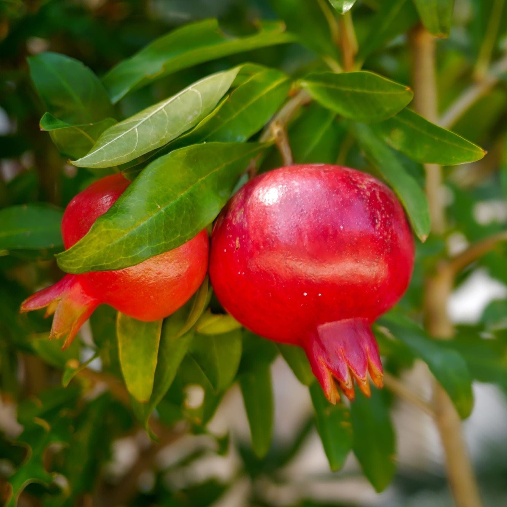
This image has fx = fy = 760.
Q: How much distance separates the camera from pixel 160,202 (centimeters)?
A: 24.9 centimetres.
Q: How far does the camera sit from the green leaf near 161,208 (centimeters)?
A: 24.8 centimetres.
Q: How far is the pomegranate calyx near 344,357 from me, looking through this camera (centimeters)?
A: 25.9 centimetres.
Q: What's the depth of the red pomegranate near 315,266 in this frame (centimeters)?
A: 25.0 centimetres.
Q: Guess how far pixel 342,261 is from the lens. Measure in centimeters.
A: 25.2 centimetres.
